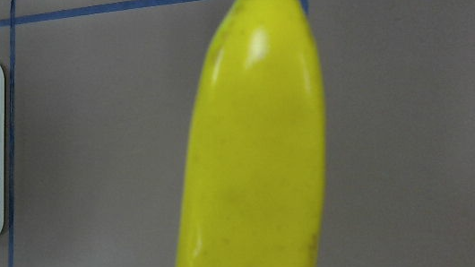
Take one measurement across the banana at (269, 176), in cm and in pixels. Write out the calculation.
Physical size: about 3.8 cm
Opposite edges: (186, 167), (324, 183)
Size in the image = sqrt((324 - 186)^2 + (183 - 167)^2) = 139 px
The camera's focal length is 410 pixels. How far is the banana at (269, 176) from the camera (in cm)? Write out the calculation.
Distance from the camera = focal length * physical size / size in the image = 410 * 3.8 / 139 = 11.2 cm
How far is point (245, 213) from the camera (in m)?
0.11
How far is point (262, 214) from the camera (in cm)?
10.7
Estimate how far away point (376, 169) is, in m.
0.36
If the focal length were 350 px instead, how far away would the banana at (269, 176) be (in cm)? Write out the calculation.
Distance from the camera = focal length * physical size / size in the image = 350 * 3.8 / 139 = 9.6 cm
